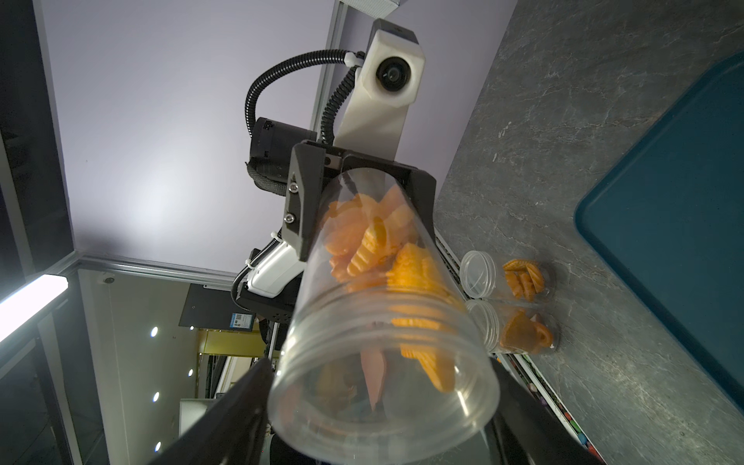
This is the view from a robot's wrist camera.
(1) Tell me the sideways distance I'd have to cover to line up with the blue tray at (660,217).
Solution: right: 31.4cm
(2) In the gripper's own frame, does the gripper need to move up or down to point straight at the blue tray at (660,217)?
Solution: down
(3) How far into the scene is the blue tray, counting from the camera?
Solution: approximately 28.7cm
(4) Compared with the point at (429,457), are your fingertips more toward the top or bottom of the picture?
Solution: top
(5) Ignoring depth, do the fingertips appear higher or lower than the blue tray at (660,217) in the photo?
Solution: lower
